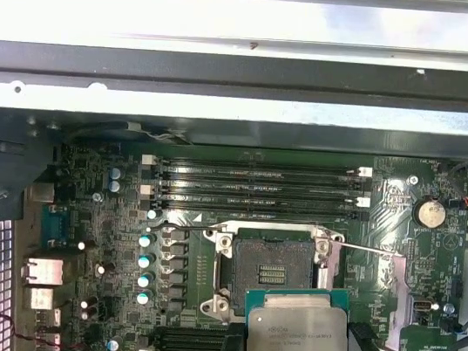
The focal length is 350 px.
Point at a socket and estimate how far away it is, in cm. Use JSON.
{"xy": [271, 270], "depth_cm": 25.3}
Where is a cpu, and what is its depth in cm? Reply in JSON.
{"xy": [296, 343], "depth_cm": 14.9}
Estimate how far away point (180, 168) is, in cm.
24.9
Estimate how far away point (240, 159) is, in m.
0.251
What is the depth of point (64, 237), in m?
0.247
